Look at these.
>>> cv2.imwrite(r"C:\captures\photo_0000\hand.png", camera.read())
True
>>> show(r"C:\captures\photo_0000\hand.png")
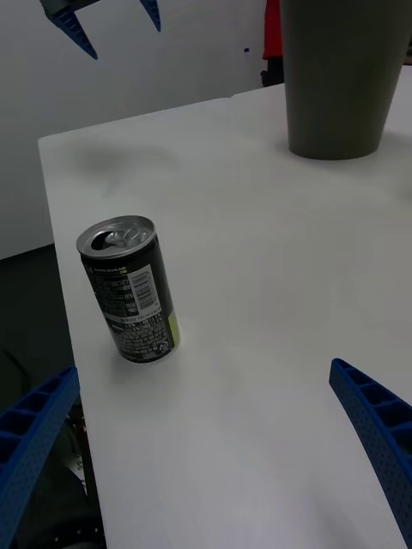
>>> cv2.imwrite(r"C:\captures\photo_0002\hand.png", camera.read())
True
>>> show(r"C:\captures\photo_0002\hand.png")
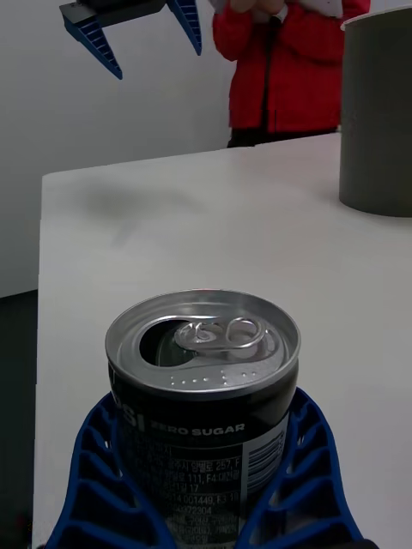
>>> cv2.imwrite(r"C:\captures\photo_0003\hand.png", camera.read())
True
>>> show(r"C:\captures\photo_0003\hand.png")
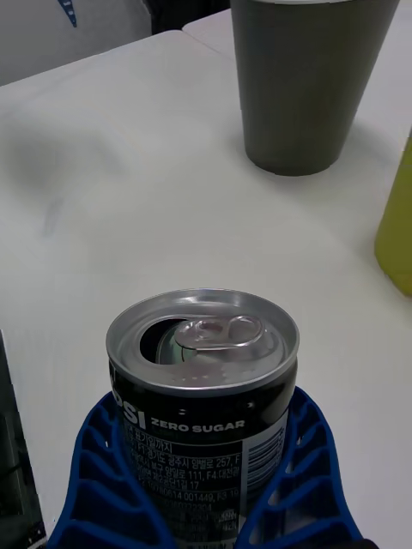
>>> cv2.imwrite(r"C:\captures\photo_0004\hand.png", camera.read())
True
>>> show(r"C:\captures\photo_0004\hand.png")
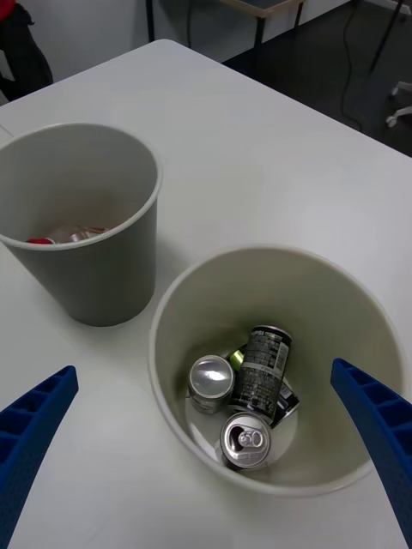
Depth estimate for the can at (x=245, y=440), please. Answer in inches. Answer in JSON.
{"answer_in": 13.4}

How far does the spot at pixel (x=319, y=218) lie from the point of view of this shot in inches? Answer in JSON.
{"answer_in": 26.2}

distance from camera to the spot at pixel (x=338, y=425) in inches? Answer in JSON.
{"answer_in": 13.0}

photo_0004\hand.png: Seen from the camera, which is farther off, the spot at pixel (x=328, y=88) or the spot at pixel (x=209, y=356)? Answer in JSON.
{"answer": "spot at pixel (x=328, y=88)"}

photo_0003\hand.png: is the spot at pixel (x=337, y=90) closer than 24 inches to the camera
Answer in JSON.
{"answer": true}

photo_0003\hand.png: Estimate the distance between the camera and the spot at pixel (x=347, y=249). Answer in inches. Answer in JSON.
{"answer_in": 16.7}

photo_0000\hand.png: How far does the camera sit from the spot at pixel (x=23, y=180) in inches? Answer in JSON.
{"answer_in": 68.1}

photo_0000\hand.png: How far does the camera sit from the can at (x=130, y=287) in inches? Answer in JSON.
{"answer_in": 8.4}

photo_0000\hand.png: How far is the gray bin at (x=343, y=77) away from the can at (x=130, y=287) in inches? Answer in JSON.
{"answer_in": 18.2}

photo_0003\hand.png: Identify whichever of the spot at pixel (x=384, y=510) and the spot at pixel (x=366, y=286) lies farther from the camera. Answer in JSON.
{"answer": "spot at pixel (x=366, y=286)"}

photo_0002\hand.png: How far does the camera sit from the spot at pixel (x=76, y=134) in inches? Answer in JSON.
{"answer_in": 61.5}

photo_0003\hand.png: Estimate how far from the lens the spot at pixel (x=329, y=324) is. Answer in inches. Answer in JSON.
{"answer_in": 14.4}

